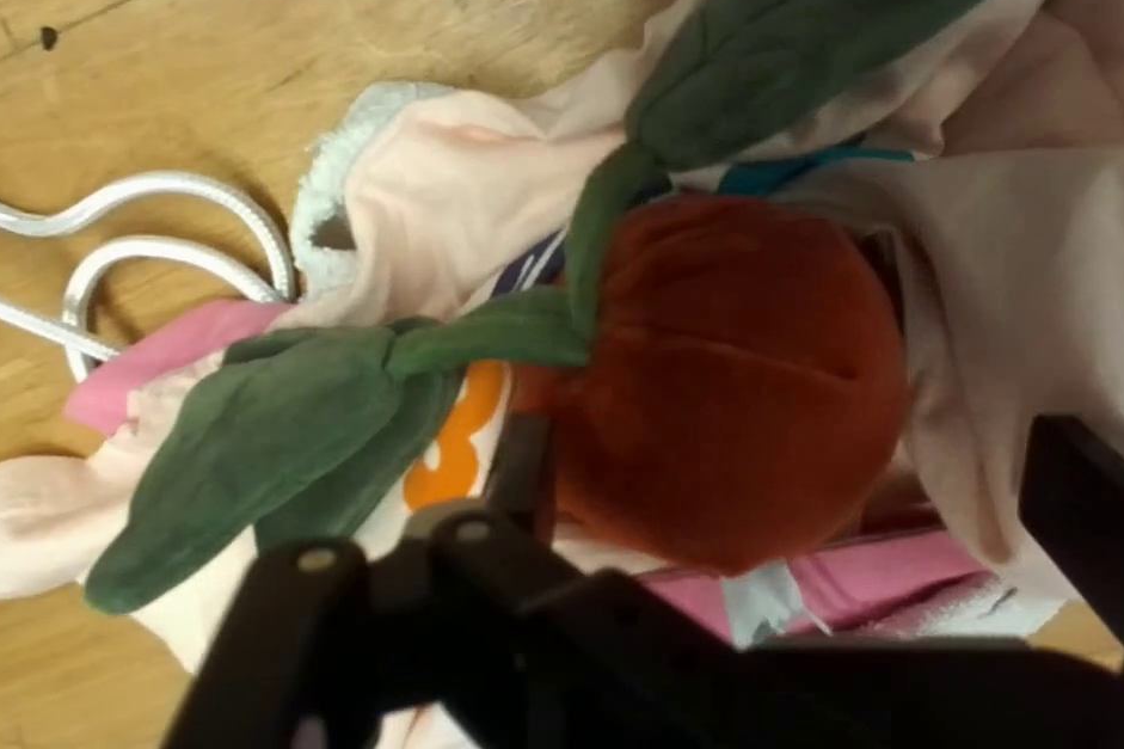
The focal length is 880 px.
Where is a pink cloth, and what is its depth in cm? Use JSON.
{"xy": [227, 320], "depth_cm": 25.9}
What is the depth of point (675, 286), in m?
0.155
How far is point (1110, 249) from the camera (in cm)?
15.5
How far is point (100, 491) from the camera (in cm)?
27.8
